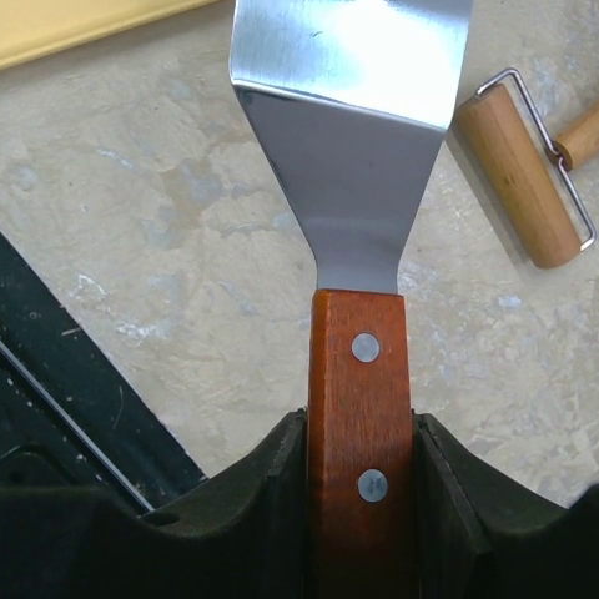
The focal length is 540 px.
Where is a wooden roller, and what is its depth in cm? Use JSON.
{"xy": [489, 119], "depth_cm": 27.9}
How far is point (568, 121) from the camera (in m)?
0.324
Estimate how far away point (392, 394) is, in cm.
12.2
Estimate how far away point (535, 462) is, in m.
0.373
